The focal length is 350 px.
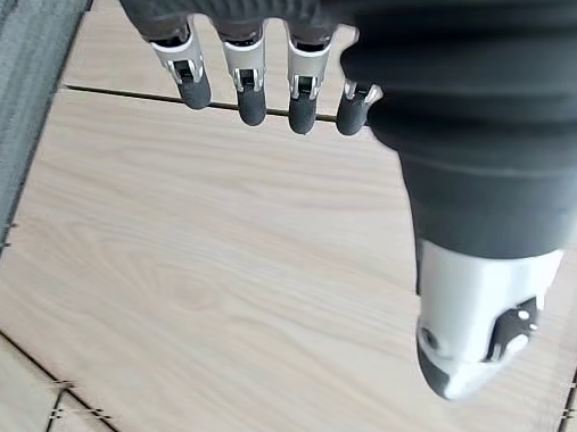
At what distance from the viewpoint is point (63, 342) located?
531 millimetres

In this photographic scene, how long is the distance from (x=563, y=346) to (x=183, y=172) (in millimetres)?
437

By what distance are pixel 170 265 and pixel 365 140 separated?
292 mm

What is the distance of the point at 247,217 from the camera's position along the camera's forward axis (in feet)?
1.393

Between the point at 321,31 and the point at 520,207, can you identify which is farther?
the point at 321,31

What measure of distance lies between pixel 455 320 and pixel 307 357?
310mm

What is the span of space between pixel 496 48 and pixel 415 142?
18 millimetres

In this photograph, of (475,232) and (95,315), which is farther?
(95,315)

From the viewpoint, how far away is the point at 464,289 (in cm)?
7.6

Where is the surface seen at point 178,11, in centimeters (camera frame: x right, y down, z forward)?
(-2.5, -4.7, 8.1)

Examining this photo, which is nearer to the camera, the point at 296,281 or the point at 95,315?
the point at 296,281

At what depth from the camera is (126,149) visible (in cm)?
53.7

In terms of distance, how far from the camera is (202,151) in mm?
471

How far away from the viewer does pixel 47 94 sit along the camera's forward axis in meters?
0.642

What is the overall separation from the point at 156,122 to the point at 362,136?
12.23 inches

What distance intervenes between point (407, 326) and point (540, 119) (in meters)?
0.310

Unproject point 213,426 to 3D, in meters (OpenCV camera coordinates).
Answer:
(-0.085, 0.239, 0.401)

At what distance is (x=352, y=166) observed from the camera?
0.379 meters

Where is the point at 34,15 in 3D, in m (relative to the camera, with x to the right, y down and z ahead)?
(-0.449, -0.356, 0.615)

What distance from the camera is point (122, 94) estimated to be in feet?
1.849

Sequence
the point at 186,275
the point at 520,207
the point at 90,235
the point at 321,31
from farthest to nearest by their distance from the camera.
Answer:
1. the point at 90,235
2. the point at 186,275
3. the point at 321,31
4. the point at 520,207

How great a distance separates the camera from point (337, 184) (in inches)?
15.05

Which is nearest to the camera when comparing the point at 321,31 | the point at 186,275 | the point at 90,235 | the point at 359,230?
the point at 321,31
